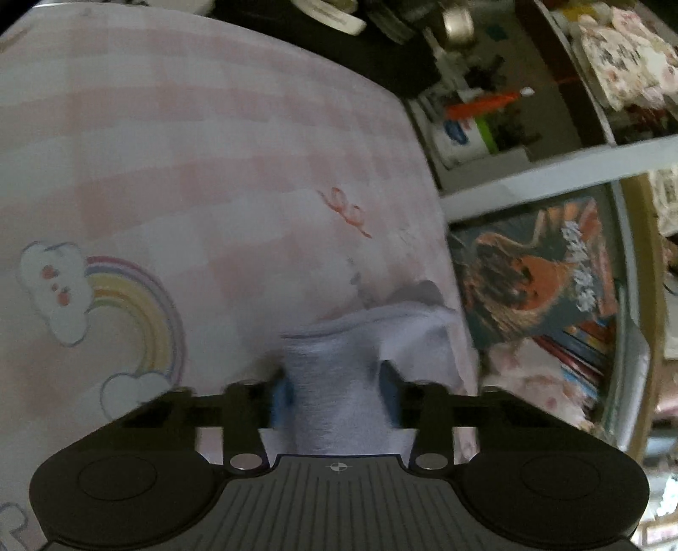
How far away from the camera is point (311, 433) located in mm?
140

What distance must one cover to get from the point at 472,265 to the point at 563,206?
0.519 feet

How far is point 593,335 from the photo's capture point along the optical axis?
1.389 ft

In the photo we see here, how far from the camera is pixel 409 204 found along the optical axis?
334 mm

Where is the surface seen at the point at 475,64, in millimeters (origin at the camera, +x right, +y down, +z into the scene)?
(267, -451, 465)

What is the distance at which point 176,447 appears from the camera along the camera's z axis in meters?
0.061

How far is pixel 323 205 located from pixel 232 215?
0.078 metres

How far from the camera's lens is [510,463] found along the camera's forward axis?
0.179 ft

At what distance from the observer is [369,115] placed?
30.5 centimetres

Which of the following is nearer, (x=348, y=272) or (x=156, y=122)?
(x=156, y=122)

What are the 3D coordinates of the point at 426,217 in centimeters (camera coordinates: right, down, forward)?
(10.5, -9.1, 36.8)

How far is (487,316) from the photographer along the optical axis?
39.6 cm

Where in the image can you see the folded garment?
(339, 381)

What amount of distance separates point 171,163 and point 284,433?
0.467 ft

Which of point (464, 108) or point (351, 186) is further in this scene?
point (464, 108)

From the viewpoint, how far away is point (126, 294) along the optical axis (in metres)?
0.105

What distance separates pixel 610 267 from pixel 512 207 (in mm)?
169

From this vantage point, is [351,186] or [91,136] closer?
[91,136]
